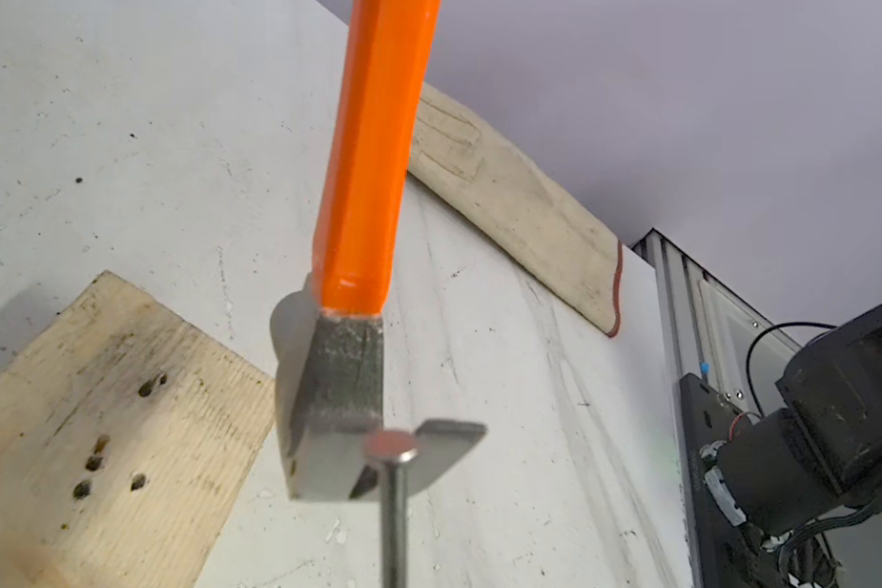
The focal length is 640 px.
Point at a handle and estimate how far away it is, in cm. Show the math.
Pixel: (362, 157)
Opposite edges: (351, 14), (434, 29)
Size in the image = sqrt((434 - 351)^2 + (29 - 14)^2) = 84 px
Real size ≈ 1.5 cm
Depth = focal length * real size / size in the image = 640 * 1.5 / 84 = 11.4 cm
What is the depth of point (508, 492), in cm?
34.0
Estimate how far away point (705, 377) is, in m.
0.56
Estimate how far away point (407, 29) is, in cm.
11.7
